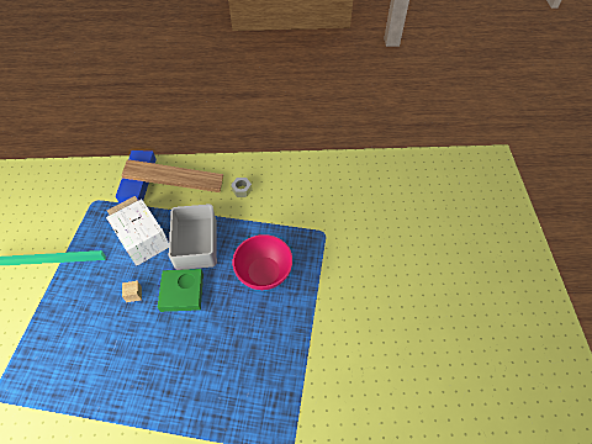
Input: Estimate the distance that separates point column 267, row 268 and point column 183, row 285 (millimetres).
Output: 163 millimetres
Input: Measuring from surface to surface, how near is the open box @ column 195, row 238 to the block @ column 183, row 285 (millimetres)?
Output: 10 millimetres
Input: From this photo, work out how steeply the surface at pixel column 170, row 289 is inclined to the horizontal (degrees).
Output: 1 deg
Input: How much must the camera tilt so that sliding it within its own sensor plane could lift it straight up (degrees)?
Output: 57 deg
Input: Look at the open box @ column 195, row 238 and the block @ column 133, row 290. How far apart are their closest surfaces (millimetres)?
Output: 71 millimetres
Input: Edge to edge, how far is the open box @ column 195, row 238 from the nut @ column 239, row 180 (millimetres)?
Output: 70 millimetres
